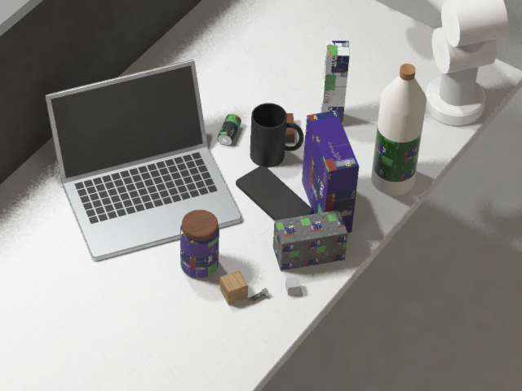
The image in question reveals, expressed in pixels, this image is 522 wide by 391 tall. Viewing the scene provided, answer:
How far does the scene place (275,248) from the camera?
131.49 inches

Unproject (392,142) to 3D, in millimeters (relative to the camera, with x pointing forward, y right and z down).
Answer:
(3353, 256, -104)

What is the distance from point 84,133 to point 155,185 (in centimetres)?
17.4

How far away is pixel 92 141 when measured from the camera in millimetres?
3429

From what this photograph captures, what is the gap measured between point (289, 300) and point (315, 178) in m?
0.25

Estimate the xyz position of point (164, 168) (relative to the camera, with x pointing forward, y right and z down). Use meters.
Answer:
(3.475, -0.194, -0.055)

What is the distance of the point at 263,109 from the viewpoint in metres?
3.47

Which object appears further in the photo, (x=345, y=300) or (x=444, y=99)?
(x=345, y=300)

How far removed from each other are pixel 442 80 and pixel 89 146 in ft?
2.44

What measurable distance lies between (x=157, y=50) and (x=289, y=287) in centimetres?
71.7

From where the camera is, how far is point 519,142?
469.5cm

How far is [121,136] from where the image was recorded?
344.7 centimetres

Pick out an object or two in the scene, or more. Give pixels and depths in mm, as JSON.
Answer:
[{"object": "phone", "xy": [272, 195], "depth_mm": 3444}, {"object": "bottle", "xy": [399, 133], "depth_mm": 3332}]

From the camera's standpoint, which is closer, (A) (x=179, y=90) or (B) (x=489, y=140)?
(A) (x=179, y=90)

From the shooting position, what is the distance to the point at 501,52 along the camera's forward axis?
4.93 m

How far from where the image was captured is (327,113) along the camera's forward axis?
3.34m

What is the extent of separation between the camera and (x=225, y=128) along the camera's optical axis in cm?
352.8

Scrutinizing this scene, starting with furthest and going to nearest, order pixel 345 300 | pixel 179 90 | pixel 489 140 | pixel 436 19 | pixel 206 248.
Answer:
1. pixel 436 19
2. pixel 489 140
3. pixel 345 300
4. pixel 179 90
5. pixel 206 248
